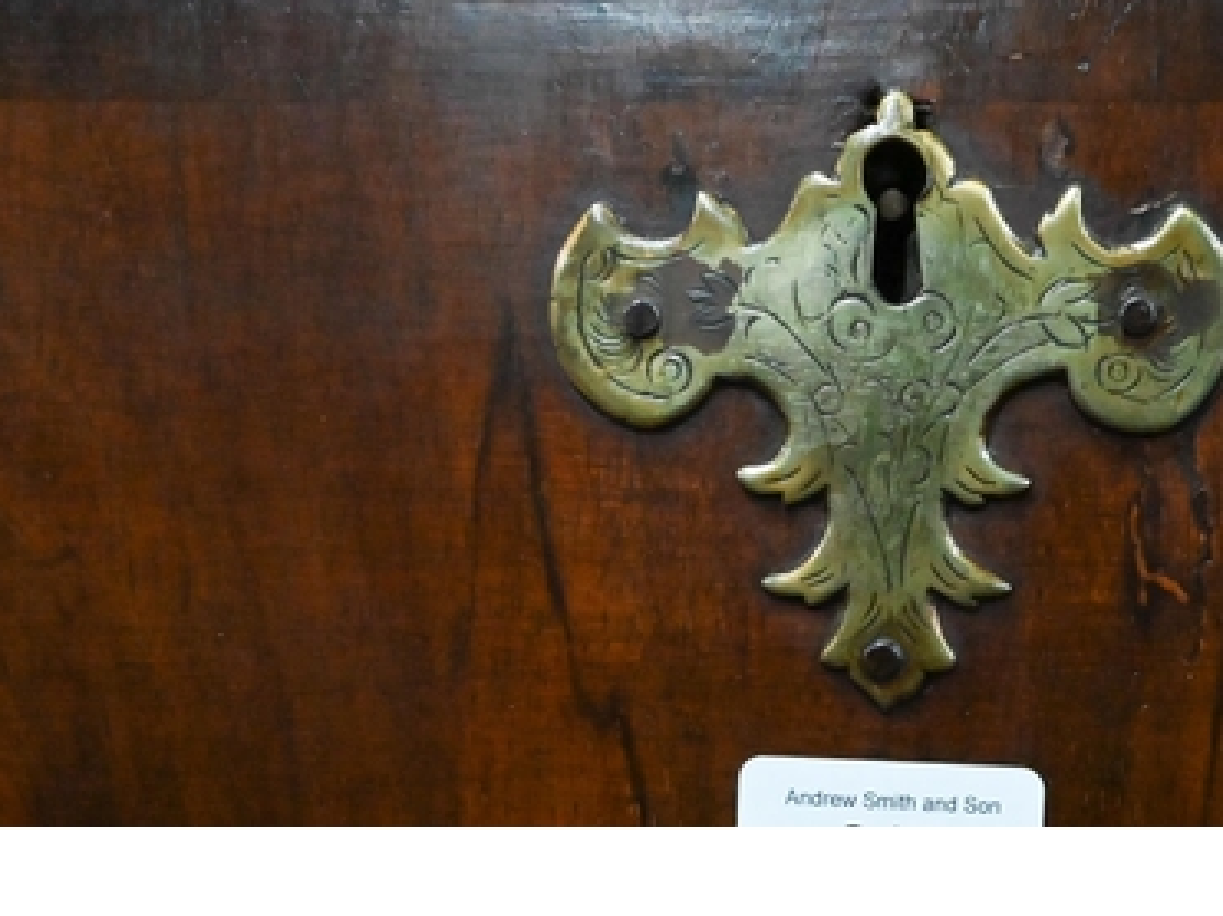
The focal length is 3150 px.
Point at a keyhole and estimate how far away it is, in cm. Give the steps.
Position in the image: (894, 219)
Edge pixels: (894, 140), (898, 301)
Size in the image = √((898 − 894)² + (301 − 140)²) = 161 px
True size ≈ 2.1 cm
Depth = focal length × true size / size in the image = 3150 × 2.1 / 161 = 41.1 cm
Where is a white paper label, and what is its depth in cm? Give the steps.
Position in the image: (885, 795)
Edge pixels: (743, 792), (1043, 799)
Size in the image = √((1043 − 743)² + (799 − 792)²) = 300 px
True size ≈ 3.9 cm
Depth = focal length × true size / size in the image = 3150 × 3.9 / 300 = 41.0 cm
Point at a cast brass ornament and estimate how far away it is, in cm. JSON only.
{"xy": [894, 357], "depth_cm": 39.7}
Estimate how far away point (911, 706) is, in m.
0.406
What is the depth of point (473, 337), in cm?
40.1
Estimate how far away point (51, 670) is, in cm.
40.9
